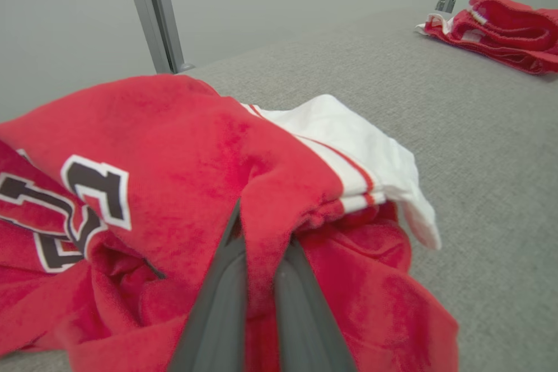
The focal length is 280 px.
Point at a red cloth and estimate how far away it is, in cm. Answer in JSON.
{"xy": [545, 41], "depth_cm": 25.6}
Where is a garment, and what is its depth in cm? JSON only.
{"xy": [35, 291], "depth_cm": 12.0}
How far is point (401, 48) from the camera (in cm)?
30.7
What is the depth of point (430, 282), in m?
0.125
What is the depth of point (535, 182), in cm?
16.8
